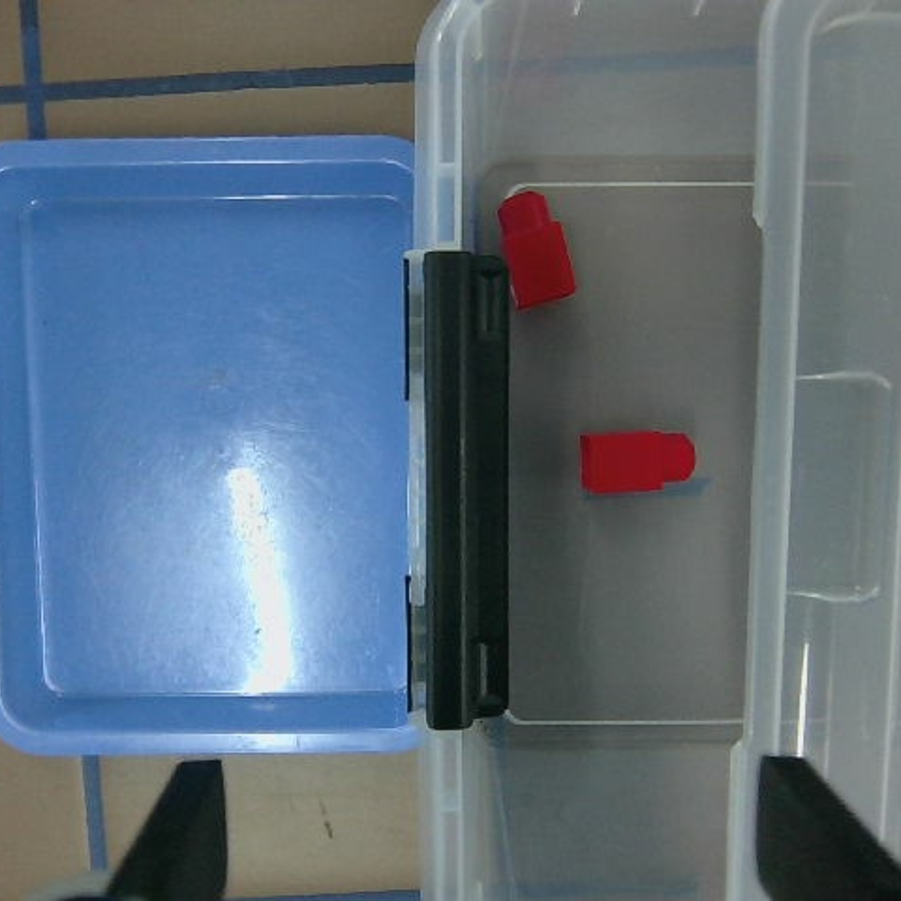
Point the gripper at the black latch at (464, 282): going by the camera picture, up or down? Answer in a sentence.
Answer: Head up to aim at the black latch at (464, 282).
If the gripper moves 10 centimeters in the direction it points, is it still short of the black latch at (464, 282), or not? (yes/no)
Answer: Yes.
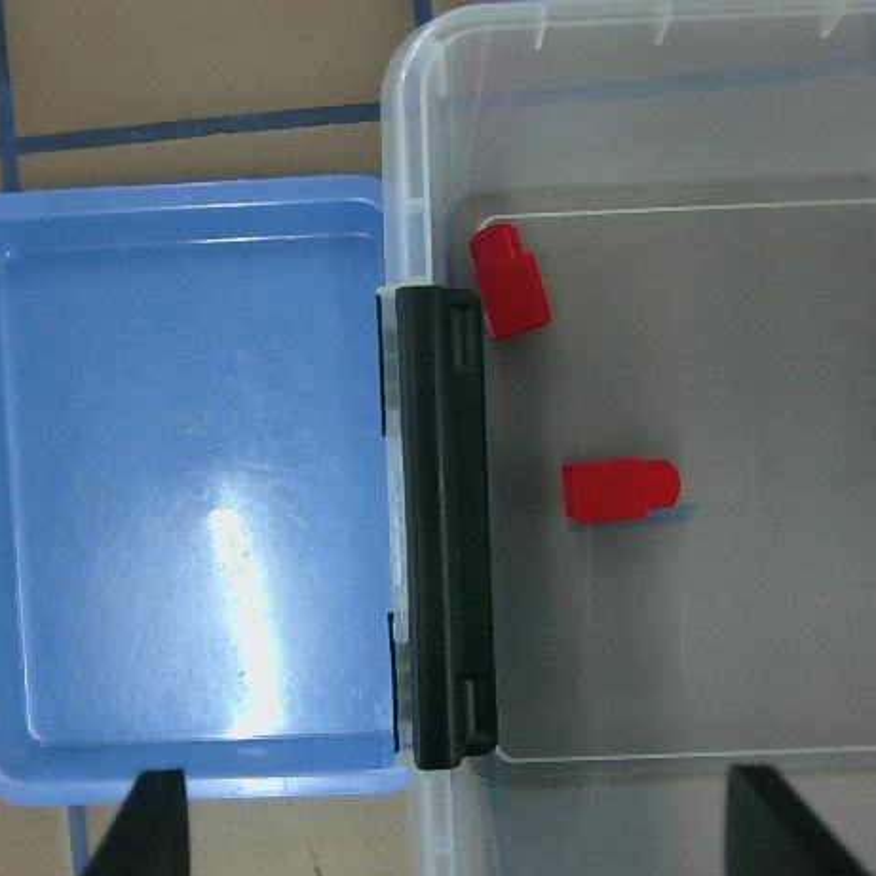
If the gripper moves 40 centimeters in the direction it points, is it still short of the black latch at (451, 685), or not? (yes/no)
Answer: No.
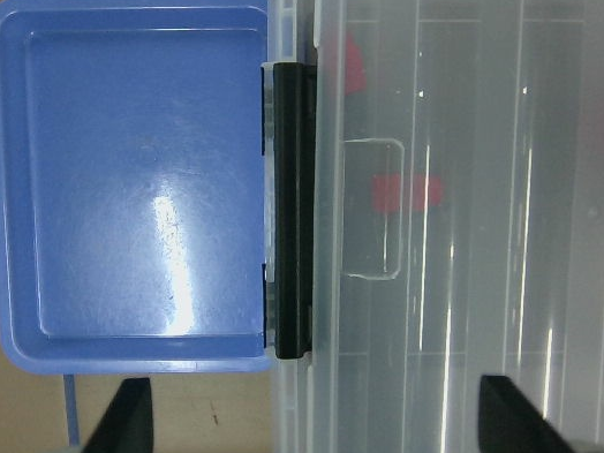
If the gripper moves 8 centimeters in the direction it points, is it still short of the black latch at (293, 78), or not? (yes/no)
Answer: Yes.
